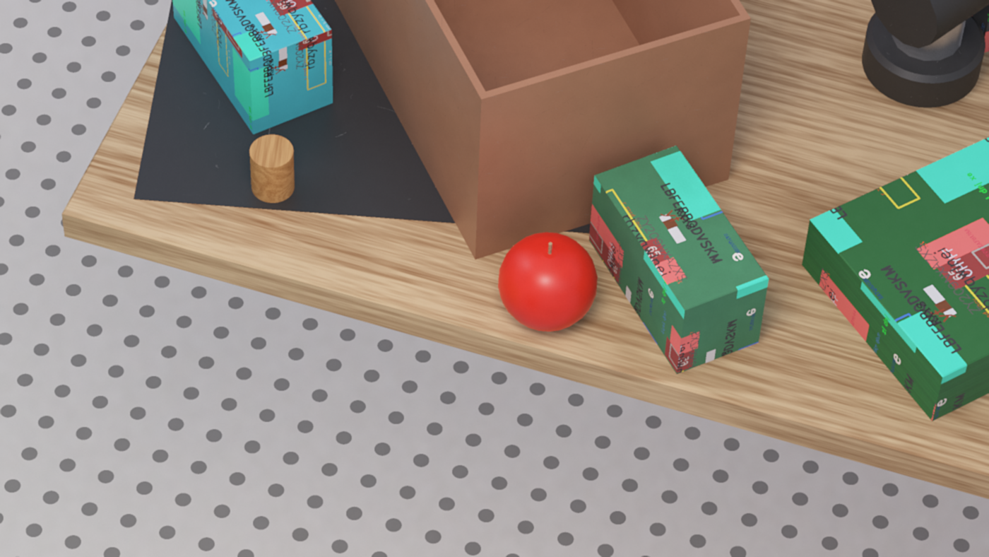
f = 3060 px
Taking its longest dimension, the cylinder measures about 5 cm.
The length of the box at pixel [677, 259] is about 15 cm.
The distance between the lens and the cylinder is 217 cm.
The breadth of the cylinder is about 3 cm.
